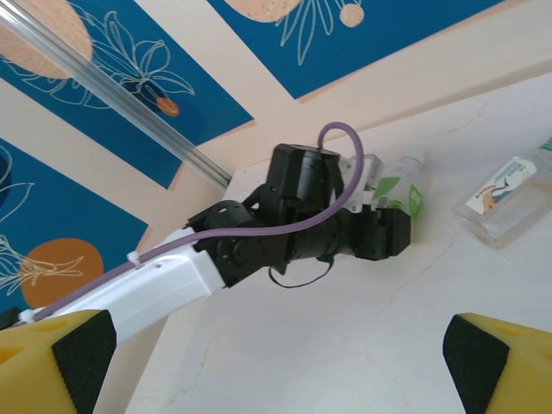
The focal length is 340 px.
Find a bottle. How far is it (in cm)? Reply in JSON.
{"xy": [509, 203], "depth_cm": 37.0}
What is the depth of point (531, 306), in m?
0.34
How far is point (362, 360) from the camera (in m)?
0.43
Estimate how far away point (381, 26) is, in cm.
50.5
